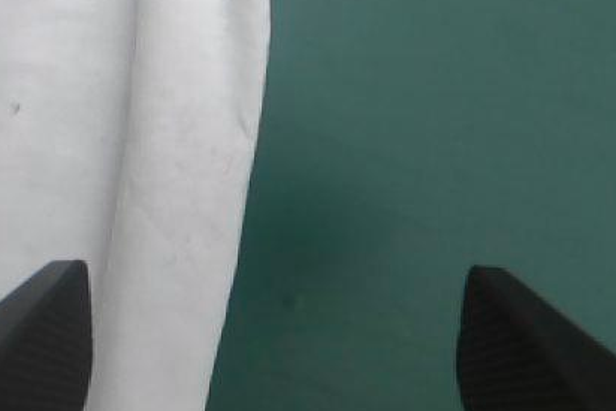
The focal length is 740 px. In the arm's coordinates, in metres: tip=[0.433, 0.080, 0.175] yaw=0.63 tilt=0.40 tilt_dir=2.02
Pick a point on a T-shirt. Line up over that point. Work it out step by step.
T-shirt: pixel (33, 23)
Spot straight below the gripper: (247, 241)
Gap right in the picture: about -0.063 m
Gap up in the picture: about 0.062 m
Picture right, in the arm's axes = (cos(yaw), sin(yaw)) = (cos(0.63), sin(0.63)) = (0.808, 0.589)
Picture up, in the arm's axes = (-sin(yaw), cos(yaw)) = (-0.589, 0.808)
Move = gap right * picture right + gap up * picture up = -0.063 * (0.808, 0.589) + 0.062 * (-0.589, 0.808) = (-0.087, 0.013) m
New position = tip + move = (0.433, 0.080) + (-0.087, 0.013) = (0.346, 0.093) m
Length of the move = sqrt((-0.087)^2 + 0.013^2) = 0.088 m
Lined up before moving (within 0.02 m)? 0.088 >= 0.02, so no
